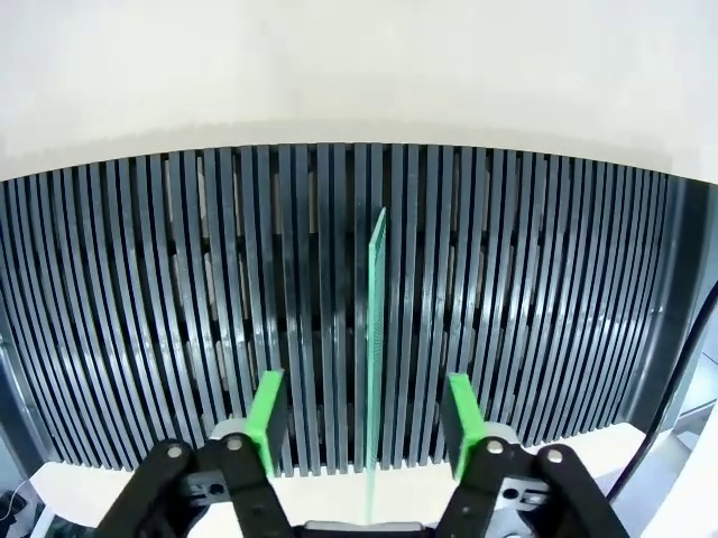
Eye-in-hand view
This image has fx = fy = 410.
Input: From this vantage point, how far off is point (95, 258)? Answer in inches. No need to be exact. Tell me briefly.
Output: Roughly 6 inches from the viewpoint.
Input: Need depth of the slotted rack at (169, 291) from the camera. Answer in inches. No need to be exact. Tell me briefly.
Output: Close to 7 inches.
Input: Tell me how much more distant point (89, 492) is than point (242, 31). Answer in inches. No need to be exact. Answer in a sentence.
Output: Point (89, 492) sits 3 inches further back.
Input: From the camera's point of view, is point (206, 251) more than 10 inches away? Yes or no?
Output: No.
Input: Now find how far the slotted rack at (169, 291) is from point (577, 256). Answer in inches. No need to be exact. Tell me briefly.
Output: approx 8 inches
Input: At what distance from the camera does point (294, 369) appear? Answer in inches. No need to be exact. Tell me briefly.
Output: Close to 7 inches.
